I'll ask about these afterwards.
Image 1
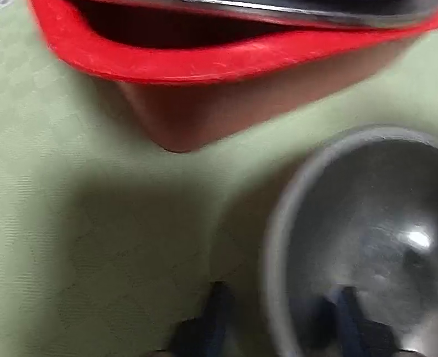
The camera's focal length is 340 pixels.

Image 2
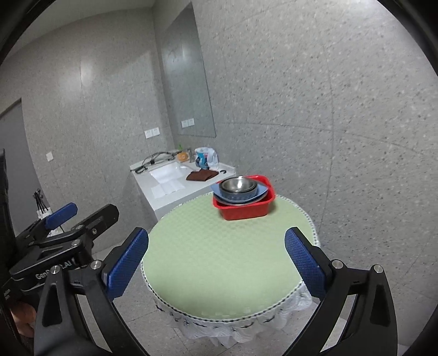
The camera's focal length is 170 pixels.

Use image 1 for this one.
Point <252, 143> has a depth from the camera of 16 cm.
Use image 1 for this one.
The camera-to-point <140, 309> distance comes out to 13 cm.
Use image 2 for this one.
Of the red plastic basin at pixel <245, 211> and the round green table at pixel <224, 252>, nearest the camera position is the round green table.
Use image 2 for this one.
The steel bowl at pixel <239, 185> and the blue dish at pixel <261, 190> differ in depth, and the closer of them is the blue dish.
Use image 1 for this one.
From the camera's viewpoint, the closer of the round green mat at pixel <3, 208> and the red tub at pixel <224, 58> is the red tub.
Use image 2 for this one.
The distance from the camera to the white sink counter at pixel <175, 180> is 119 cm.
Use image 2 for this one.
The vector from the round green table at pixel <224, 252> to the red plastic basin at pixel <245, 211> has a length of 15 cm.
